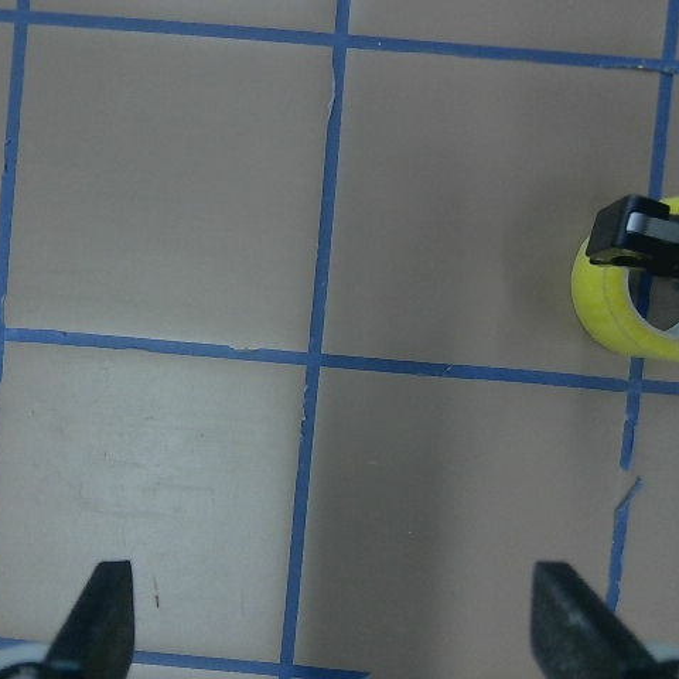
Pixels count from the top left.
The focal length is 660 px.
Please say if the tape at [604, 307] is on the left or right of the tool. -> right
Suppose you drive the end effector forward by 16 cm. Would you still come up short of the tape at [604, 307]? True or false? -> true
